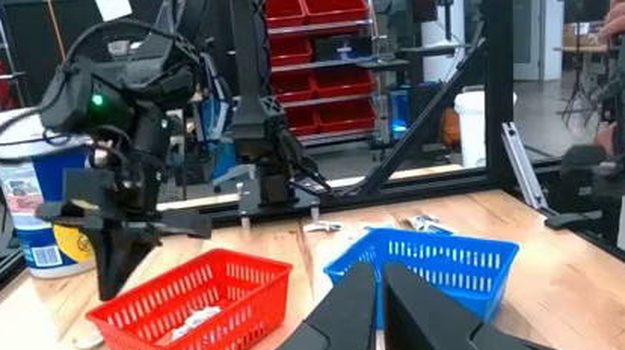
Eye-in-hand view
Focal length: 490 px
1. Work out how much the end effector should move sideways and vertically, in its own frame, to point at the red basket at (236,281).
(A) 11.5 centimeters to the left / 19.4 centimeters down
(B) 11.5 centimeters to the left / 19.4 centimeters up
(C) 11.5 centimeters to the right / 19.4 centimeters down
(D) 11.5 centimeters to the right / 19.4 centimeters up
(A) 11.5 centimeters to the left / 19.4 centimeters down
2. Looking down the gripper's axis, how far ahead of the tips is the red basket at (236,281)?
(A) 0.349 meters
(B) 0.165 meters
(A) 0.349 meters
